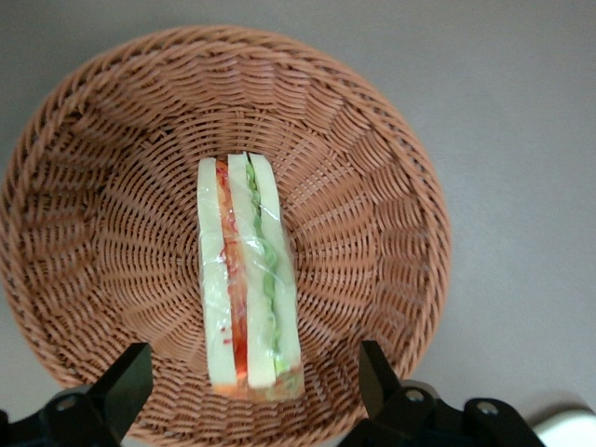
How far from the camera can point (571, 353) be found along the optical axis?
305mm

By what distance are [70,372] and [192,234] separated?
128 mm

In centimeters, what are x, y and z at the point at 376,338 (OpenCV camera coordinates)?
(5.7, 8.3, 27.2)

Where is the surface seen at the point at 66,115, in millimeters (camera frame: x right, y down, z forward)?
(-139, -67, 212)

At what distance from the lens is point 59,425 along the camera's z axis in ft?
0.308

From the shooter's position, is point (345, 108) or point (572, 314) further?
point (572, 314)

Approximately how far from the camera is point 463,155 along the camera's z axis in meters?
0.267

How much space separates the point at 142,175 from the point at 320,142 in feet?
0.431

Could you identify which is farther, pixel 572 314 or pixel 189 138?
pixel 572 314

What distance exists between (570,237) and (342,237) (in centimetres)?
18.0

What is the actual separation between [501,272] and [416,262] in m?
0.096

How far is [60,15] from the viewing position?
9.78 inches

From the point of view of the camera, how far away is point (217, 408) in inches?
11.29

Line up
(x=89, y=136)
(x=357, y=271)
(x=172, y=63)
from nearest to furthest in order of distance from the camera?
(x=172, y=63)
(x=89, y=136)
(x=357, y=271)

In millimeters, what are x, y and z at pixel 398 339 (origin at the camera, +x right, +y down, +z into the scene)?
(69, 79, 256)

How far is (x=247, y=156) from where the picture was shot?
0.244 m

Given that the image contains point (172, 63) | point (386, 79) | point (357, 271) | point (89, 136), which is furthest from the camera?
point (357, 271)

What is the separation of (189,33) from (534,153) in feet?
0.818

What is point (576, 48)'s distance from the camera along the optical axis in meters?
0.248

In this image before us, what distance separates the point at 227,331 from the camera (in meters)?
0.175

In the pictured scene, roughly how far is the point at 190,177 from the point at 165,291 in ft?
0.298

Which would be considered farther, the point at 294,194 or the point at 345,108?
the point at 294,194

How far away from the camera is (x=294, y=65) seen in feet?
0.670
